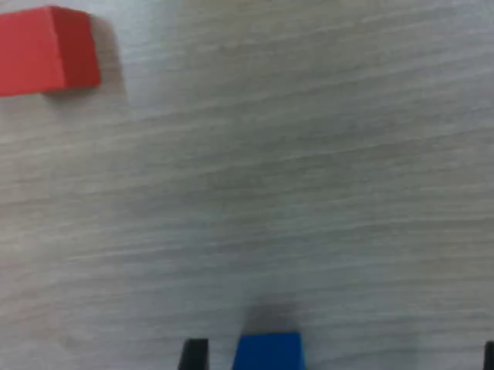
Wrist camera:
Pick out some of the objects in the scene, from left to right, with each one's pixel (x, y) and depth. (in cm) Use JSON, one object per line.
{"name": "red block", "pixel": [46, 48], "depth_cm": 14.6}
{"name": "blue block", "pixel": [270, 351], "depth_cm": 18.0}

